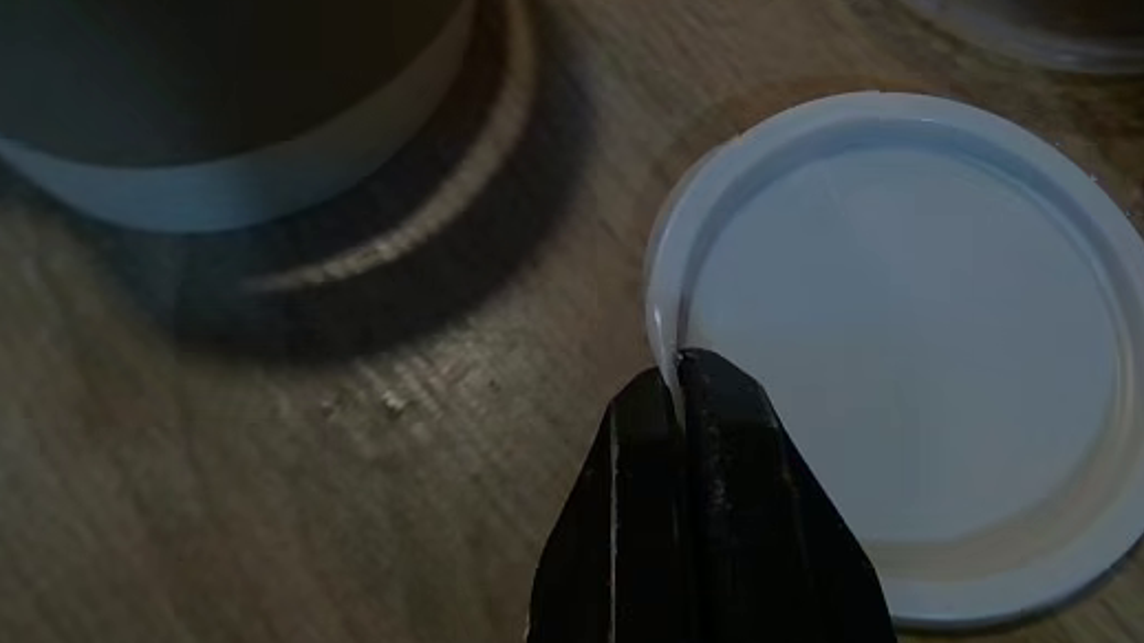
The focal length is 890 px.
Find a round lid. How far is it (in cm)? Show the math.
Position in the image: (946, 311)
Endpoints: (745, 136), (1132, 545)
Apparent size = √((1132 − 745)² + (545 − 136)²) = 563 px
Real size ≈ 7.3 cm
Distance from the camera = focal length × real size / apparent size = 890 × 7.3 / 563 = 11.5 cm
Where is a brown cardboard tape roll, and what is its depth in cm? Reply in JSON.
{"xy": [212, 31], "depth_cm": 9.4}
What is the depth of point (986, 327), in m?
0.123
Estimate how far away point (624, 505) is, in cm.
7.9
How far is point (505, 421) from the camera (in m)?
0.122
